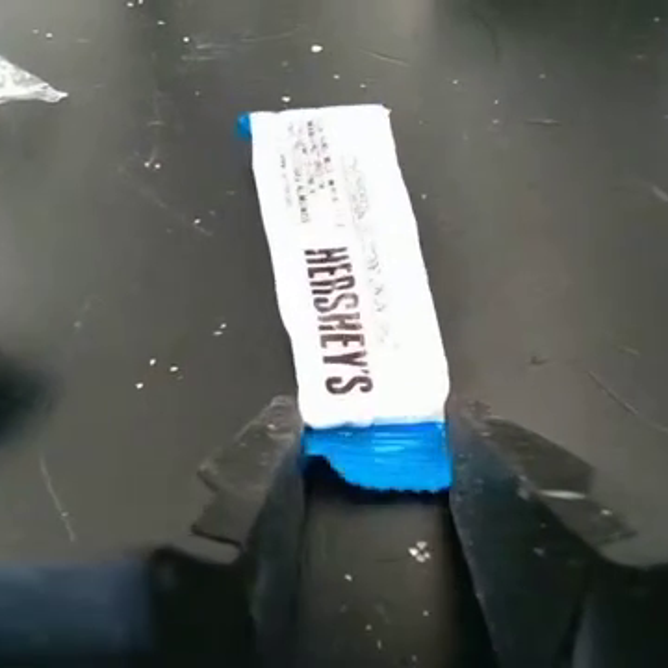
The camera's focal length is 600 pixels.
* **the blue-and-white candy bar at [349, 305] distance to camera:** 12.0 centimeters
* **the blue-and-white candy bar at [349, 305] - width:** 3.0 centimeters
